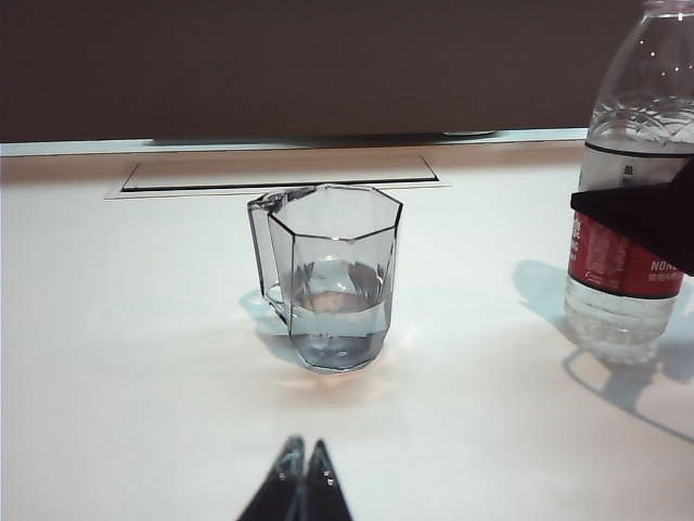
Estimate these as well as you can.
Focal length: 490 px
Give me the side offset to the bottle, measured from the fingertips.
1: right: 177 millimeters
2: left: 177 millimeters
1
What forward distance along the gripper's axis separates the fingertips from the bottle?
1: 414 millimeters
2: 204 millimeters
2
